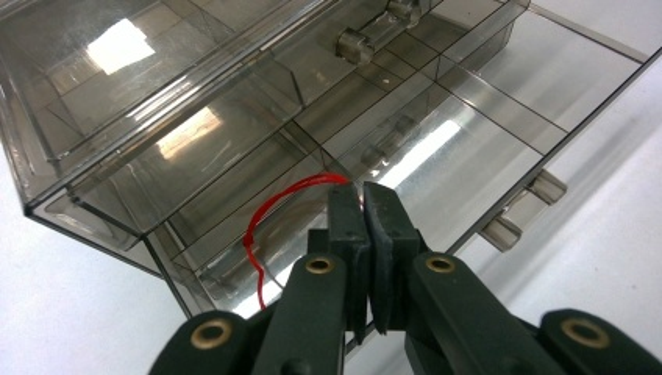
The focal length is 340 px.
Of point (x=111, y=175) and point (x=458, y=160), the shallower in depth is point (x=111, y=175).
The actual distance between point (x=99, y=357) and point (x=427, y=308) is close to 180 mm.
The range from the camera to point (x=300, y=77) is 119 mm.
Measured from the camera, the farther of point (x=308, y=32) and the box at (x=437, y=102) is the box at (x=437, y=102).
